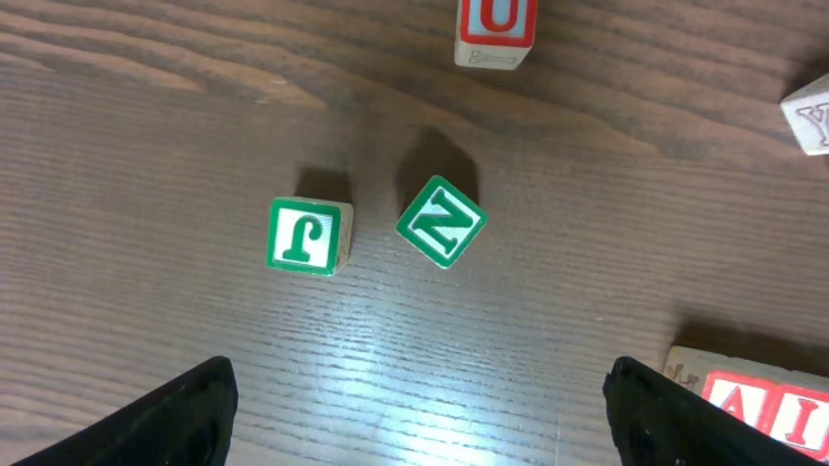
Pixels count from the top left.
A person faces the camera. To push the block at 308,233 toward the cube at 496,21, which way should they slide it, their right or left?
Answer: left
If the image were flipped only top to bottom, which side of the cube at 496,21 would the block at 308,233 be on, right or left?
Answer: left
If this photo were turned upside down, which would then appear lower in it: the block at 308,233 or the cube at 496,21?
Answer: the cube
